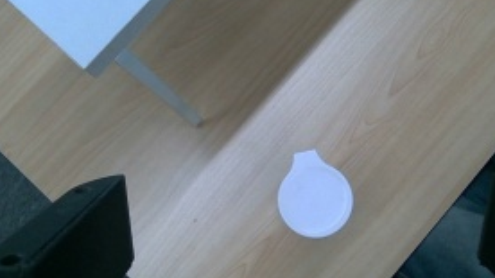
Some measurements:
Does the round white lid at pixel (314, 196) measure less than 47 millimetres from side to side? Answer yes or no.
no
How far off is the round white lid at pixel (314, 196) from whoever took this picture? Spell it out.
three hundred twenty-eight millimetres
